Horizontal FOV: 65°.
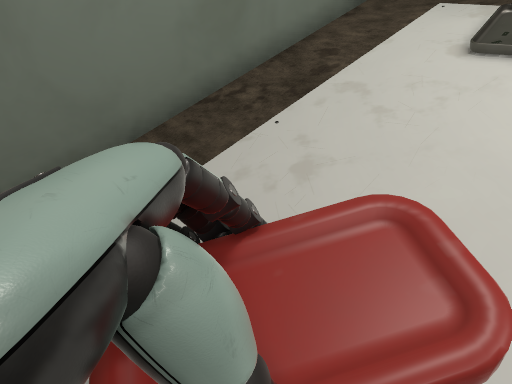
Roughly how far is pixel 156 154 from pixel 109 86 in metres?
0.52

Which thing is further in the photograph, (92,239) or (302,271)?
(302,271)

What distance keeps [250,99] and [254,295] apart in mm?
491

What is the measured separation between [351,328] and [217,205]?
7.4 cm

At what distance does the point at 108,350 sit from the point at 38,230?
0.12m

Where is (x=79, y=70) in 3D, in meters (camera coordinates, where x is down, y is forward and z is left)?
(-0.166, 0.545, 0.241)

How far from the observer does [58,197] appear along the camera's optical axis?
0.08 metres

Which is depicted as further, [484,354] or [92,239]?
[484,354]

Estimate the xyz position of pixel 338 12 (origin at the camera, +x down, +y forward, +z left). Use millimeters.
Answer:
(-374, 832, -172)

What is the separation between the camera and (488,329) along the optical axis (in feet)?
0.49

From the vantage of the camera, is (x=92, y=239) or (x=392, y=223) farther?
(x=392, y=223)

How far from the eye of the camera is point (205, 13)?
2.086 feet

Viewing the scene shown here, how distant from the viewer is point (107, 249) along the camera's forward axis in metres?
0.08

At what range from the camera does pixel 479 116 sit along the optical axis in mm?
464

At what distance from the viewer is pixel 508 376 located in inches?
10.10

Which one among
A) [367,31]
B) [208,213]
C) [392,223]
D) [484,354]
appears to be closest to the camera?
[484,354]

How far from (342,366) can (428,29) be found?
67.2cm

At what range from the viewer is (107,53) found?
56.1 centimetres

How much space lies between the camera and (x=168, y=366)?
0.294ft

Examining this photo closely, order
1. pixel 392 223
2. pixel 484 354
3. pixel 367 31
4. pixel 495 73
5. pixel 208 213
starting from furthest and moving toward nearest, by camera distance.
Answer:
1. pixel 367 31
2. pixel 495 73
3. pixel 392 223
4. pixel 208 213
5. pixel 484 354

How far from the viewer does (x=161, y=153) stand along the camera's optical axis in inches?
4.82

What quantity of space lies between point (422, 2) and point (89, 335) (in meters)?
0.88

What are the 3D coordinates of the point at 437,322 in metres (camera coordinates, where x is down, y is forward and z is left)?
(0.051, 0.157, -0.072)
